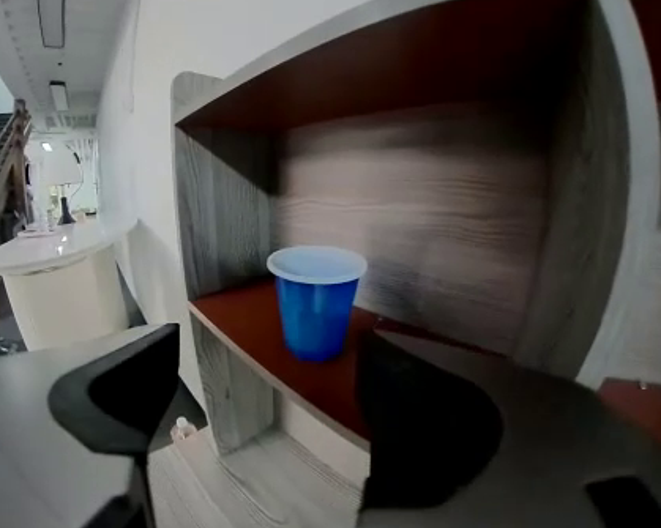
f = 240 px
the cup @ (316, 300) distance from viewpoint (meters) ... 0.165
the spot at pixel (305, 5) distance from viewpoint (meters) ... 0.184
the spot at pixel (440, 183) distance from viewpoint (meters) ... 0.190
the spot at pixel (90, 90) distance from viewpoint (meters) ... 1.805
